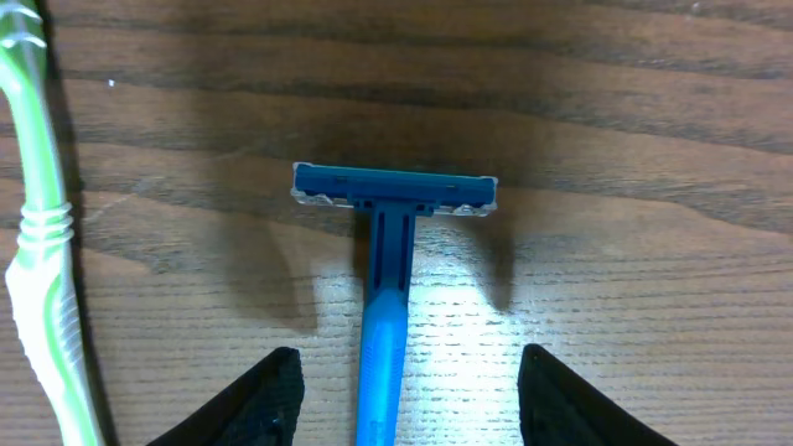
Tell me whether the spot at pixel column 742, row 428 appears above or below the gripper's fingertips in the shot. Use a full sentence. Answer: The spot at pixel column 742, row 428 appears below the gripper's fingertips in the shot.
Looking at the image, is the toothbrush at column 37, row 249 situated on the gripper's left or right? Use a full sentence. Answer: Relative to the end effector, the toothbrush at column 37, row 249 falls on the left.
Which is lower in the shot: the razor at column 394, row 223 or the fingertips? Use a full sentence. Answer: The fingertips are lower in the shot.
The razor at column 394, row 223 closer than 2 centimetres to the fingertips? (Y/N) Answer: N.
